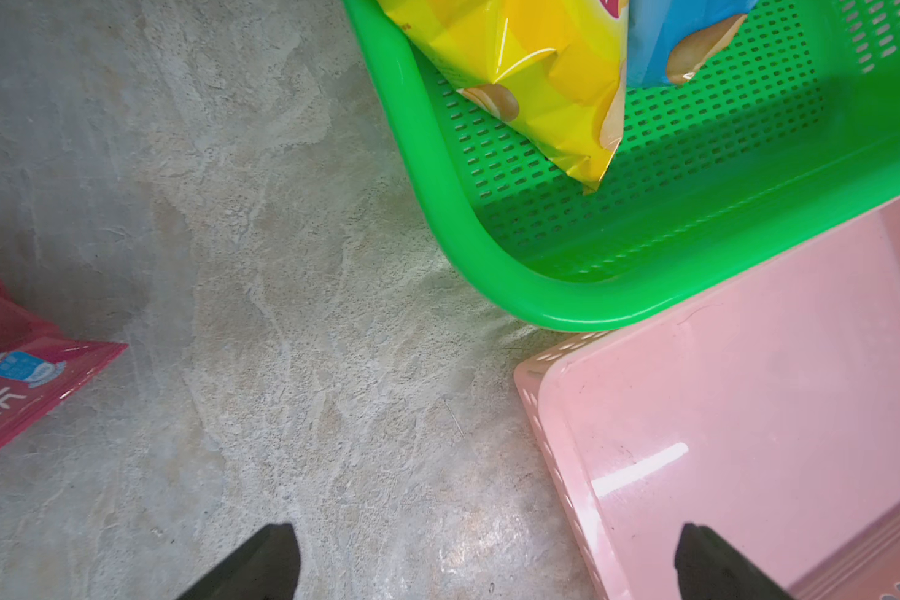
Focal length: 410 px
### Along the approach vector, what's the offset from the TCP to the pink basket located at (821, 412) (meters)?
0.162 meters more.

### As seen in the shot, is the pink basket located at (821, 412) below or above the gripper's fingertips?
The pink basket located at (821, 412) appears above the gripper's fingertips in the shot.

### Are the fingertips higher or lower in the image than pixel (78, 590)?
In the image, the fingertips appear higher than pixel (78, 590).

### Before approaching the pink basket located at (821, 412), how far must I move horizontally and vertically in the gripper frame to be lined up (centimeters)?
Go 23.2 centimeters right and 10.6 centimeters down.

